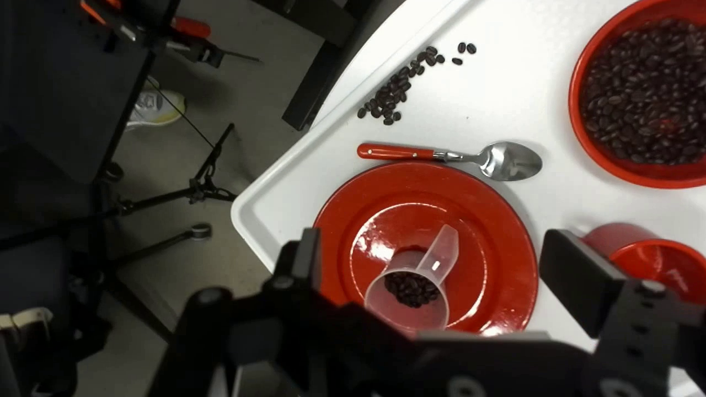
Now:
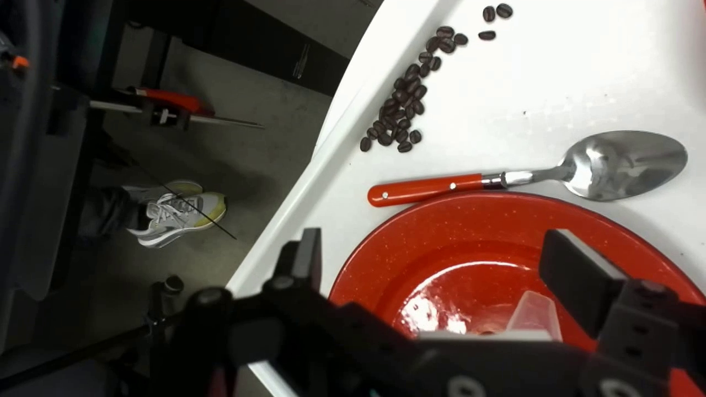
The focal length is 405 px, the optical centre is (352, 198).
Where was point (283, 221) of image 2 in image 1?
[293, 155]
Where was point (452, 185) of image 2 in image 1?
[414, 154]
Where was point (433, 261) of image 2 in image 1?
[391, 199]
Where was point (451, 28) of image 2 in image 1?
[436, 50]
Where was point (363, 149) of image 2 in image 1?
[359, 116]
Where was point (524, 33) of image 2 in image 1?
[480, 67]
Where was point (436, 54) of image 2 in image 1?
[422, 63]
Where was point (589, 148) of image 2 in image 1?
[497, 149]
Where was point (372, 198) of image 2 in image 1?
[360, 151]
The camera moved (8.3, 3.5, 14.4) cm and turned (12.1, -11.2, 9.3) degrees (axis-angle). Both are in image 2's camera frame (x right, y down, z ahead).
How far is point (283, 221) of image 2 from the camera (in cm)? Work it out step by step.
Same point in image 1: (293, 155)
Lens distortion: small
Without the rotation = (293, 155) rotated by (-12.1, 11.2, -9.3) degrees = (373, 244)
Parallax in x = 373 - 283 = 90 px
Pixels from centre = 373 - 352 = 21 px
Depth = (focal length * move right - pixels from centre * move ahead) / parallax = (405 * 8.3 - 21 * 14.4) / 90 = (3361.5 - 302.4) / 90 = 3059.1 / 90 = 34.0 cm
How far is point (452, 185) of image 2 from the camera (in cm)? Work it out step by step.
Same point in image 1: (414, 154)
Lens distortion: small
Without the rotation = (414, 154) rotated by (-12.1, 11.2, -9.3) degrees = (497, 223)
Parallax in x = 497 - 452 = 45 px
Pixels from centre = 497 - 352 = 145 px
Depth = (focal length * move right - pixels from centre * move ahead) / parallax = (405 * 8.3 - 145 * 14.4) / 45 = (3361.5 - 2088) / 45 = 1273.5 / 45 = 28.3 cm
